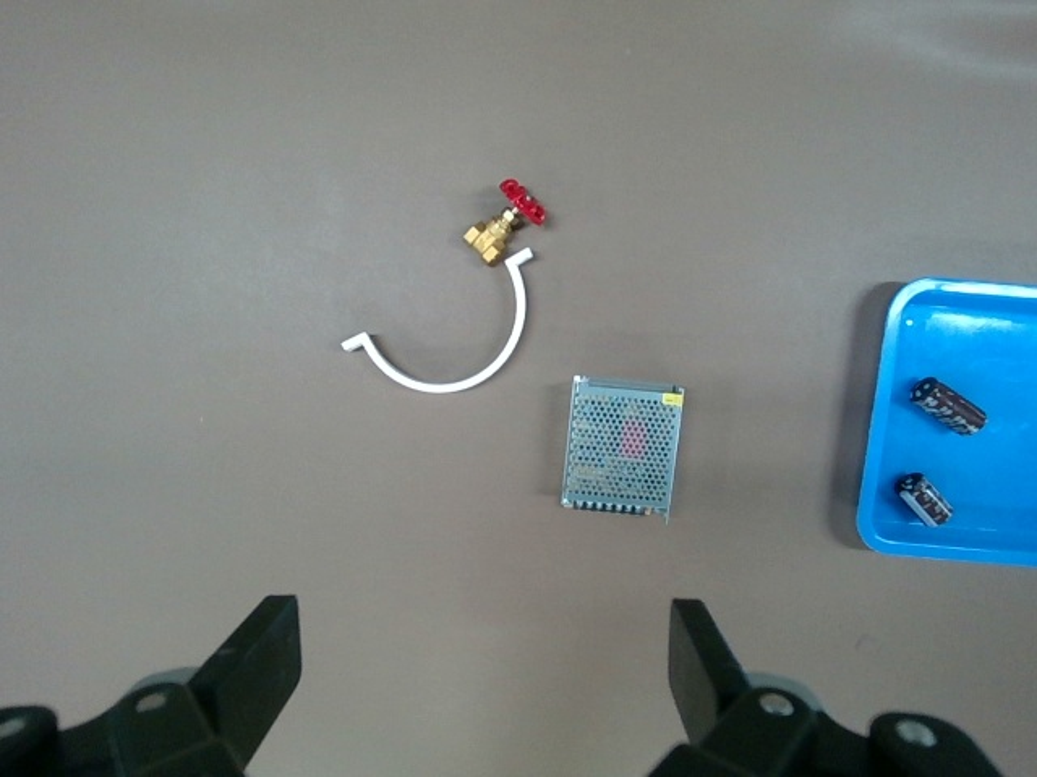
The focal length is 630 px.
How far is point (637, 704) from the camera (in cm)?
65.2
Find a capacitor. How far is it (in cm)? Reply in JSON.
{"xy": [930, 395], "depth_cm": 58.2}
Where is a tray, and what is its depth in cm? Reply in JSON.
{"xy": [966, 332], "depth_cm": 60.0}
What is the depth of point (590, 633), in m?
0.643
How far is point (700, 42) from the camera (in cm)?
57.4
